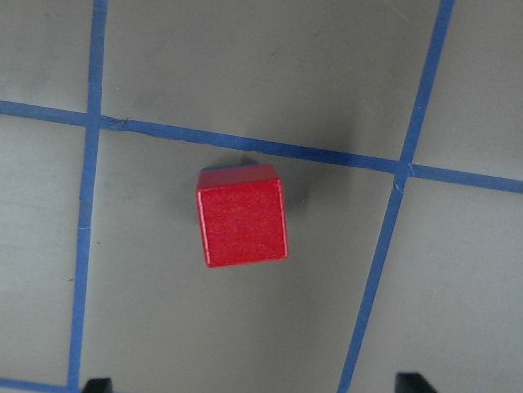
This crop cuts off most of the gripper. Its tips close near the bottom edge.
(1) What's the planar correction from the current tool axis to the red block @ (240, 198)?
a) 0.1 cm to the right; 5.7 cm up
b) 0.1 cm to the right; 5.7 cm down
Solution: a
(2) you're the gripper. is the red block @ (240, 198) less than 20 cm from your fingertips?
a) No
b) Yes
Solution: b
